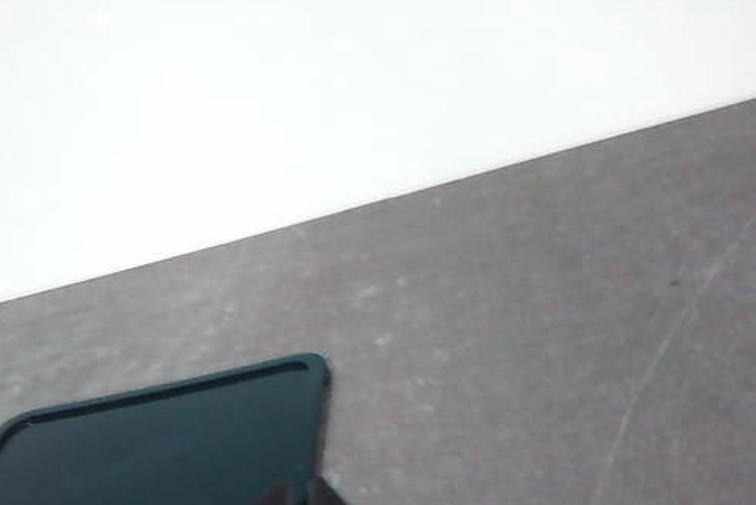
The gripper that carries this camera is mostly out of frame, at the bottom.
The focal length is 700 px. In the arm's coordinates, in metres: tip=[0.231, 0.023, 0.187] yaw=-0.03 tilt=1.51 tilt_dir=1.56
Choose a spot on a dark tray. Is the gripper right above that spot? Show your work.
Dark tray: at (129, 468)
Going straight down, the gripper lands: below the image
Gap right in the image ≈ -0.164 m
Gap up in the image ≈ 0.271 m
Image right, in the arm's axes = (cos(yaw), sin(yaw)) = (cos(-0.03), sin(-0.03)) = (1.000, -0.030)
Image up, in the arm's axes = (-sin(yaw), cos(yaw)) = (0.030, 1.000)
Move = gap right × image right + gap up × image up = -0.164 × (1.000, -0.030) + 0.271 × (0.030, 1.000) = (-0.156, 0.276) m
Target = tip + move = (0.231, 0.023) + (-0.156, 0.276) = (0.075, 0.299) m
Length of the move = √((-0.156)² + 0.276²) = 0.317 m
Lined up (within 0.02 m)? 0.317 ≥ 0.02, so no
